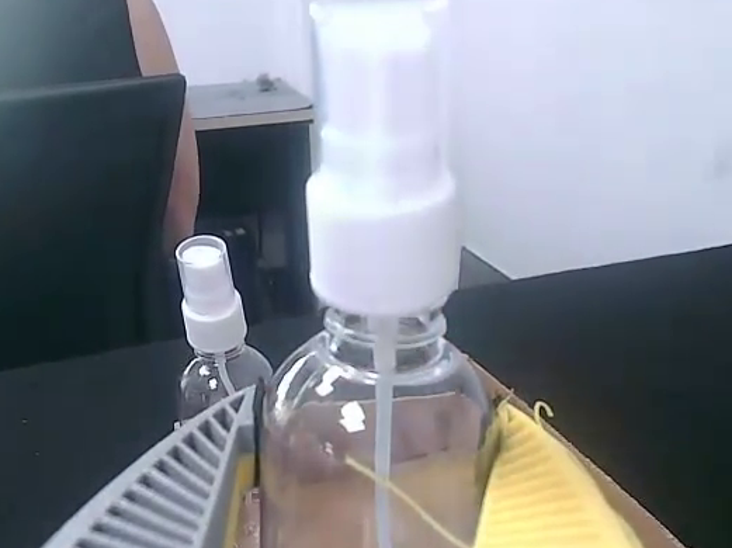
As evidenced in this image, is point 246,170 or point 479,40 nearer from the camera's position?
point 479,40

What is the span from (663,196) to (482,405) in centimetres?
92.4

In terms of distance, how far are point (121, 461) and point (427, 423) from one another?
11.85 inches

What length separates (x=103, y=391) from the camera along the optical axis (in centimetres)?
41.5

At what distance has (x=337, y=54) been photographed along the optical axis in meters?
0.082

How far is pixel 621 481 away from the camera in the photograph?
0.348 metres

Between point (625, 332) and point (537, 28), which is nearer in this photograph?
point (625, 332)

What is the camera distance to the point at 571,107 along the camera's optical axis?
3.429ft

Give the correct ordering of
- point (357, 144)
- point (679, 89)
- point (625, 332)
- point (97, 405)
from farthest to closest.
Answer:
point (679, 89) → point (625, 332) → point (97, 405) → point (357, 144)

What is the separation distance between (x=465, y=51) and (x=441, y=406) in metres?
1.232

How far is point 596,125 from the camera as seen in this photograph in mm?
1009

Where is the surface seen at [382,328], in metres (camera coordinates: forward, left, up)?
(0.098, -0.003, -0.008)

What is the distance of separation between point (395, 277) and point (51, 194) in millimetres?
596

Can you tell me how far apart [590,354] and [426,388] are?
40.5 cm

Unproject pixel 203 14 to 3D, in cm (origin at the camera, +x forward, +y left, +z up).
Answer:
(169.3, 43.1, 68.5)

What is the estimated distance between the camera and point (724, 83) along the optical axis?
0.832 metres

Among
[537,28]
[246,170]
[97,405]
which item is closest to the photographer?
[97,405]

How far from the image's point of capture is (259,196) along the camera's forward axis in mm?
1679

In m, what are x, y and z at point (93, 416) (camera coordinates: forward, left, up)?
(0.390, 0.169, -0.089)

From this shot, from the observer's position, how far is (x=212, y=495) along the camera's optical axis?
9.5 cm

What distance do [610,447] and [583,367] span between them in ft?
0.296

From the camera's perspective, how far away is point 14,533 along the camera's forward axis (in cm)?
30.2

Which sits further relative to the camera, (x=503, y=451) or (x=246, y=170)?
(x=246, y=170)
